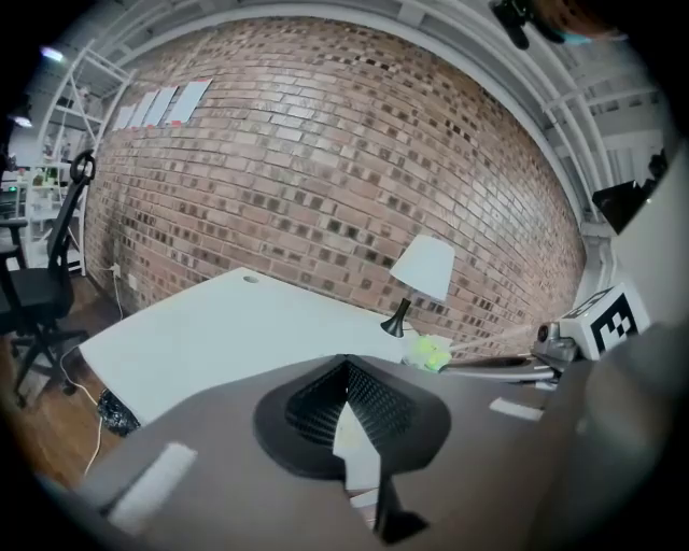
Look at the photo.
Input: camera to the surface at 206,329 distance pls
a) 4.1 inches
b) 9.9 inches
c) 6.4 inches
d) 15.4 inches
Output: b
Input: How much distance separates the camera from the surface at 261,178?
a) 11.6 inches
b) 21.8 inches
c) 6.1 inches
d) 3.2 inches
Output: b
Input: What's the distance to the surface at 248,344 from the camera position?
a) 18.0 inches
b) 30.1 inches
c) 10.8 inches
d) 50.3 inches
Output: c
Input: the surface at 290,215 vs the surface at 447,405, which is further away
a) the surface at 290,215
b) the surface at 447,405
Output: a
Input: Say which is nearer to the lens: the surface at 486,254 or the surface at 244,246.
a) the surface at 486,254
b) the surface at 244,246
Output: b
